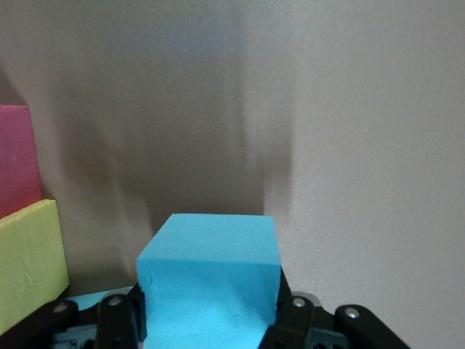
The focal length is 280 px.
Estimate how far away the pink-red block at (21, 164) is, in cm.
16.7
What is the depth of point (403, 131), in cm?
17.5
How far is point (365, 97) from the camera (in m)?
0.170
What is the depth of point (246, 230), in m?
0.147
